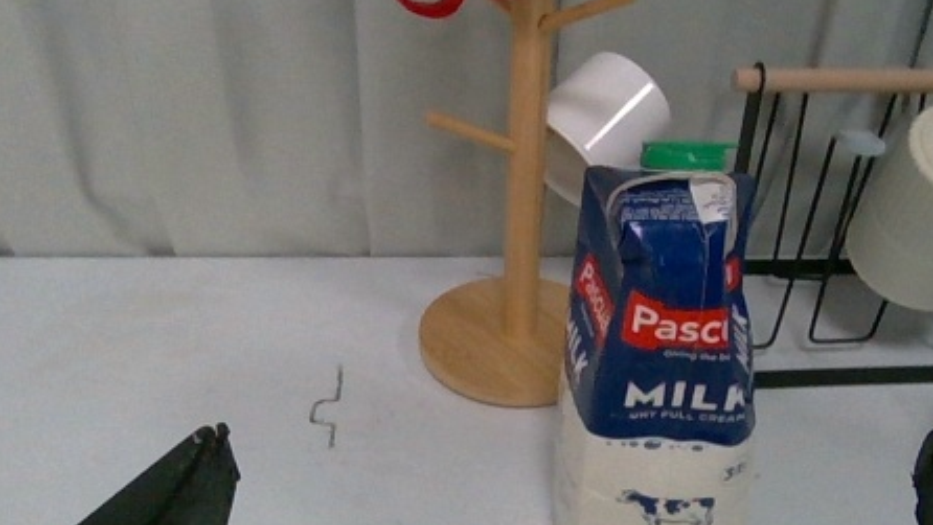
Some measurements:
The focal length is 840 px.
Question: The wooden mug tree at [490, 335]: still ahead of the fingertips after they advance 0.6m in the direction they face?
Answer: No.

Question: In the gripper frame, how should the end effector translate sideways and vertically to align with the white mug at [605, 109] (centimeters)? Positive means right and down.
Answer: [5.9, 8.9]

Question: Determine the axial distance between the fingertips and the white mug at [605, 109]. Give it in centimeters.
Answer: 36.2

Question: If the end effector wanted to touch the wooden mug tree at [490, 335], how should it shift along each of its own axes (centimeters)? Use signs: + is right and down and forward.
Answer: [-0.4, 23.2, 35.0]

